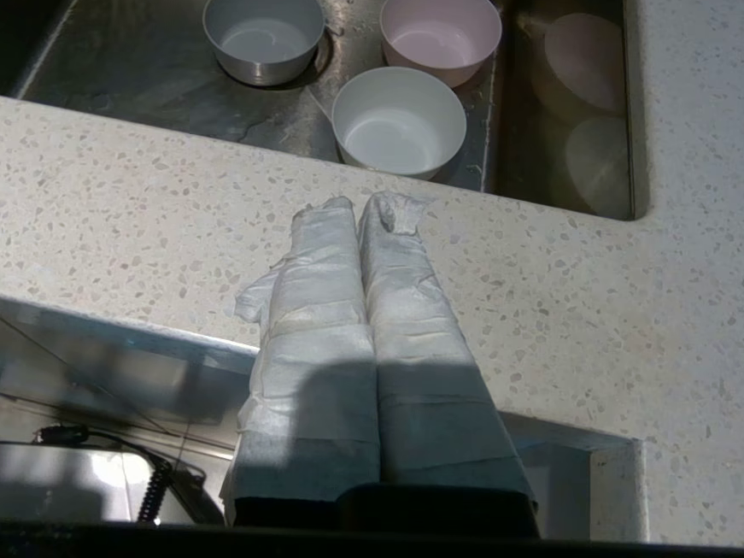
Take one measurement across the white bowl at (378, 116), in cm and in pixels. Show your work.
Actual span ≈ 12.9 cm
Edge pixels: (331, 107), (466, 134)
Span in pixels = √((466 - 331)² + (134 - 107)²) = 138 px
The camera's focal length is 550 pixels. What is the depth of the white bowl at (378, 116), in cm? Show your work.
Distance = focal length · actual span / span in pixels = 550 · 12.9 / 138 = 51.4 cm
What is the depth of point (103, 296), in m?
0.23
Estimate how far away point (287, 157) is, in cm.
26.2
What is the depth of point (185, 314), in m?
0.23
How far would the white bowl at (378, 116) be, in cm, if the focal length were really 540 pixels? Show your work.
Distance = focal length · actual span / span in pixels = 540 · 12.9 / 138 = 50.5 cm
